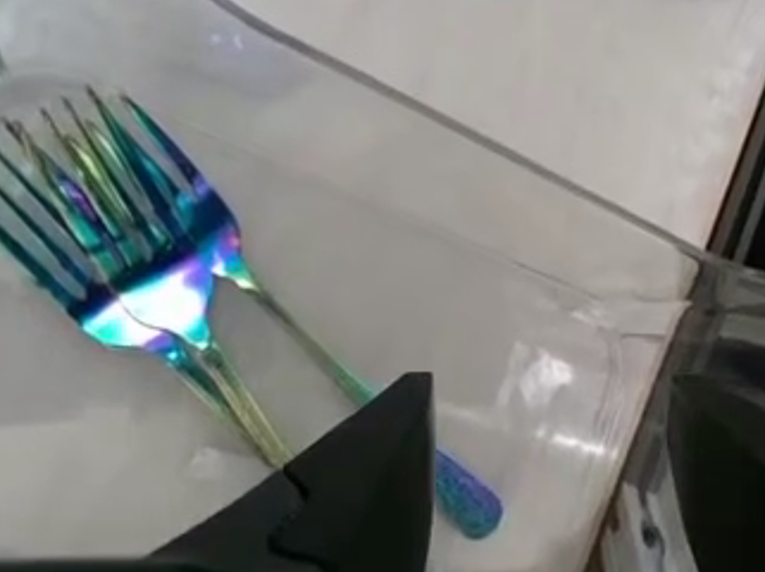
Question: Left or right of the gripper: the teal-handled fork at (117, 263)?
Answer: My answer: left.

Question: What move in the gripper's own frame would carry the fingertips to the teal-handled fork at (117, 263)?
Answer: Move 12.2 centimetres left, 2.2 centimetres down and 12.6 centimetres forward.

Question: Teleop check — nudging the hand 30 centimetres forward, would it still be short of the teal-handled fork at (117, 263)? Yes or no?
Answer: no

